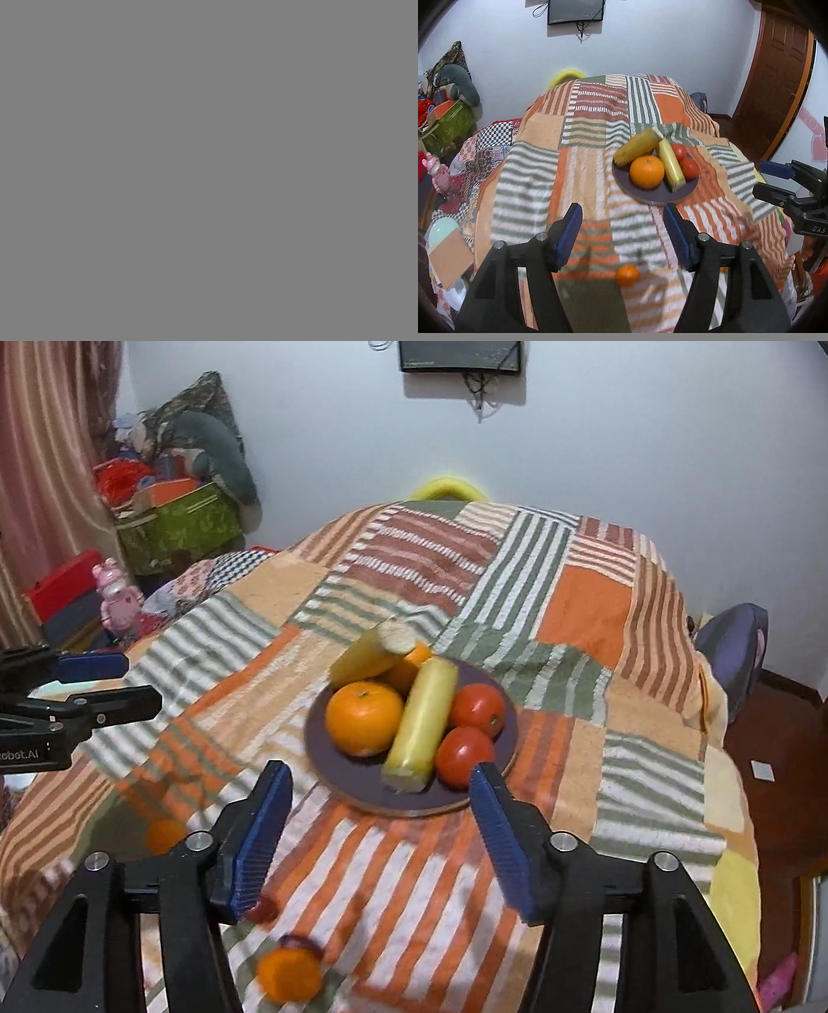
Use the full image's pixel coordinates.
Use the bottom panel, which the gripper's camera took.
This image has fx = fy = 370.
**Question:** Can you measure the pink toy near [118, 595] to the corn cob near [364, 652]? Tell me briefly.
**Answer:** It's about 876 mm.

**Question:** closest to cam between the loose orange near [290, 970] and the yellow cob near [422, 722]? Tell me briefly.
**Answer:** It looks like the loose orange is nearer.

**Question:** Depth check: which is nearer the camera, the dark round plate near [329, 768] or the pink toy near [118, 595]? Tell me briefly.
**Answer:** Should be the dark round plate.

